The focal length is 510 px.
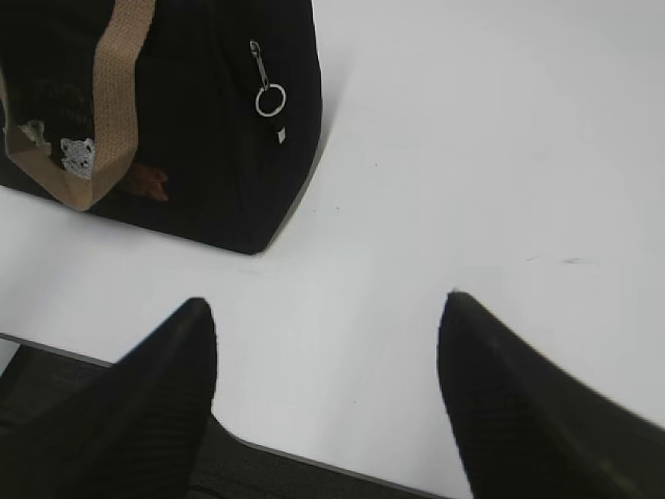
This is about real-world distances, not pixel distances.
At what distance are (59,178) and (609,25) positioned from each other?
21.69 inches

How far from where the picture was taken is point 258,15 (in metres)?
0.311

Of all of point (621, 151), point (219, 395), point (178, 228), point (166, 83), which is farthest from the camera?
point (621, 151)

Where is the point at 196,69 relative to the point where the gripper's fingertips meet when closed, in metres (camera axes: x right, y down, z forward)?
(-0.075, -0.114, 0.161)

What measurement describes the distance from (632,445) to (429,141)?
40.9cm

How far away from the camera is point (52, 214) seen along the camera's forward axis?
0.414m

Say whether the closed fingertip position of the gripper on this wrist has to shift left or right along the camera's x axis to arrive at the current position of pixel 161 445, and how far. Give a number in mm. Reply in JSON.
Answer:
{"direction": "left", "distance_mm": 27}

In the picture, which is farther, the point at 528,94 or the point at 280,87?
the point at 528,94

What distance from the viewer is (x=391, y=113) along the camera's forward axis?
0.477 meters

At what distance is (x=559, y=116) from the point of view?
47.4cm

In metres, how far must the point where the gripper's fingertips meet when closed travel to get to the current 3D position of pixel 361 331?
0.241

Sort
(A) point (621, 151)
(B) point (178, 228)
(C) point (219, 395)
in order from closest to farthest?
(C) point (219, 395), (B) point (178, 228), (A) point (621, 151)

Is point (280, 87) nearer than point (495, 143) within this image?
Yes

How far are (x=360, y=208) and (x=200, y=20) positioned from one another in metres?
0.196

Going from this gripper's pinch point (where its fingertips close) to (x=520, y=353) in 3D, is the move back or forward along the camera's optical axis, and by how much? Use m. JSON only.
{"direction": "back", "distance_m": 0.030}

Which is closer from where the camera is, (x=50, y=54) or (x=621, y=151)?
(x=50, y=54)

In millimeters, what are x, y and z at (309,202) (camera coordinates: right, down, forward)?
(-21, -23, 421)

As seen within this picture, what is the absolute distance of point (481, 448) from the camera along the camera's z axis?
0.314ft

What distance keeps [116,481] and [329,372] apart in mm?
283

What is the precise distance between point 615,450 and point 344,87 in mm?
466

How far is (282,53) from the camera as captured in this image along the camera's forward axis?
1.139 ft

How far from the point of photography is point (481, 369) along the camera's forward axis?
9.4 cm

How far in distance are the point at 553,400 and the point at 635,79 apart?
52.6 cm

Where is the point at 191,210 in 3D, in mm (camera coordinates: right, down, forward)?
(-101, -14, 361)

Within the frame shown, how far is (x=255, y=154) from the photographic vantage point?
0.337 meters

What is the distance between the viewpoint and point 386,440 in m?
0.317

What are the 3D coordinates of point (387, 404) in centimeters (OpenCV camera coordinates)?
(3.4, 11.2, 32.9)
